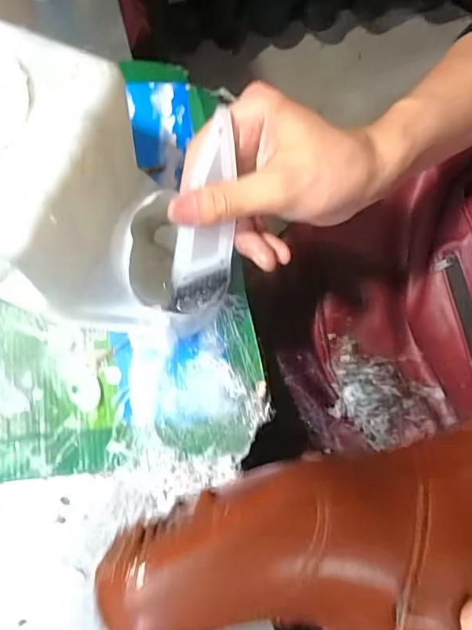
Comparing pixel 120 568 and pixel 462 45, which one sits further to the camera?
pixel 462 45

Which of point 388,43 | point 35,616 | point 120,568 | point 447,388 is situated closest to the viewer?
point 120,568

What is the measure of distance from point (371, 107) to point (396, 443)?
1.258m

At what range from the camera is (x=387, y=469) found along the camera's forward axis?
0.281 meters

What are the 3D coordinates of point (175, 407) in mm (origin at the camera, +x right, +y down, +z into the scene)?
(-51, 71, 362)

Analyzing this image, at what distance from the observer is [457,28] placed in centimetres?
140.1

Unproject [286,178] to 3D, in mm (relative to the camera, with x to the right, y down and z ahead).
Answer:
(26, -80, 267)

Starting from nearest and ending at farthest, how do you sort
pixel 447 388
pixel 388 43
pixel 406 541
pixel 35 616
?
pixel 406 541 < pixel 35 616 < pixel 447 388 < pixel 388 43

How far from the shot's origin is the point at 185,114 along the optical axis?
1.408 feet

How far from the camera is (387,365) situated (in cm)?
50.1

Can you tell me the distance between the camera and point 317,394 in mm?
513

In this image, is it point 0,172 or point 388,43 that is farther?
point 388,43

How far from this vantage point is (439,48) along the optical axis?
1410 mm

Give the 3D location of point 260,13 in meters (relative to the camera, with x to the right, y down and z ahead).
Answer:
(0.056, -0.801, 1.172)

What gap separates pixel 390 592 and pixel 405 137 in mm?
247

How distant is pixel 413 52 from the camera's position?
4.623 feet

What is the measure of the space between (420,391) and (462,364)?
0.235 ft

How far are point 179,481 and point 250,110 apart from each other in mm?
271

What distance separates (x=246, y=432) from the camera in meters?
0.365

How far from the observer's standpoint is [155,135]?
41.7 centimetres

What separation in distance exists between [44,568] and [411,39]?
1.593 meters

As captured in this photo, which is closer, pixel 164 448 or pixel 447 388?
pixel 164 448

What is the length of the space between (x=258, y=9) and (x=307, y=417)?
111.0 centimetres
